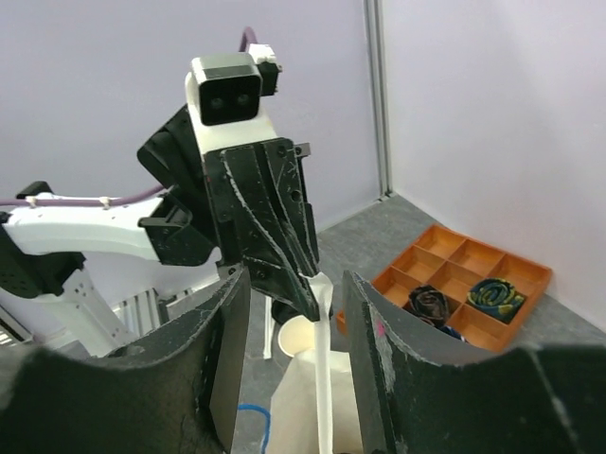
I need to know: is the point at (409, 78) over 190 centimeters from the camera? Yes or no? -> No.
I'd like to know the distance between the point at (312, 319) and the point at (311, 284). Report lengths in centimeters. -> 2.0 centimeters.
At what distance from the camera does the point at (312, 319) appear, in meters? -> 0.210 meters.
